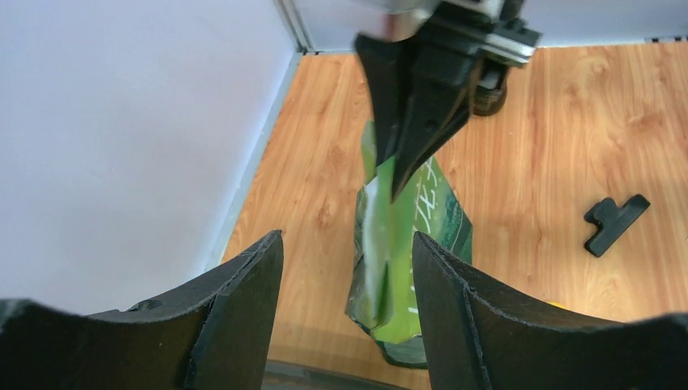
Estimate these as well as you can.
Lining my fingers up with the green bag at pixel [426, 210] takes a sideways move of 70mm right.
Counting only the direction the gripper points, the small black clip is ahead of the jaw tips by 172mm.
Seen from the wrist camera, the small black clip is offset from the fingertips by 327mm right.
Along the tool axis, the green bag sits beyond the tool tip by 112mm.
